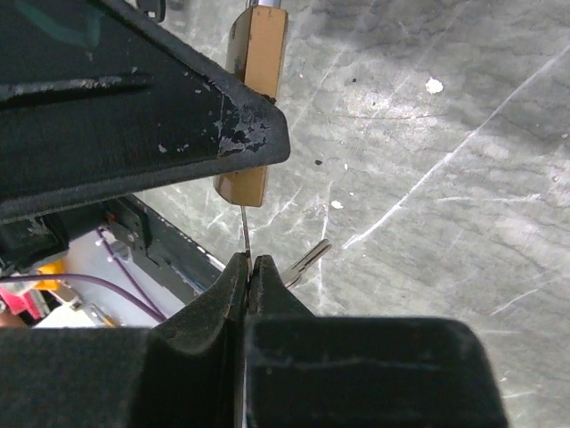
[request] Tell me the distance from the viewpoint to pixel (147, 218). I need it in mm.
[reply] About 442 millimetres.
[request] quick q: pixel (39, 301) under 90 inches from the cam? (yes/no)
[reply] Yes.
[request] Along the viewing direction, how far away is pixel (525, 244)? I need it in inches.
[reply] About 7.3 inches.
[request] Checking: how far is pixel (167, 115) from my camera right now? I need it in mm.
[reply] About 89 millimetres.
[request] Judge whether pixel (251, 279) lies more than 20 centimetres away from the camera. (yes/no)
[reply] No.
